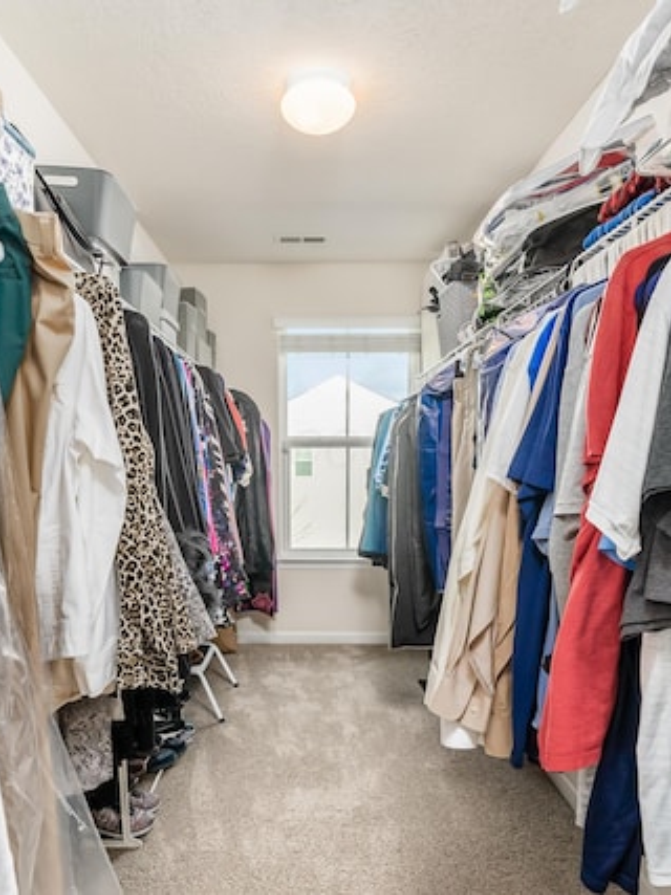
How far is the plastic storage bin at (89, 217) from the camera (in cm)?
170.6
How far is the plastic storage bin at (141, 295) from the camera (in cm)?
200.8
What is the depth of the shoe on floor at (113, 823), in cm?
163.8
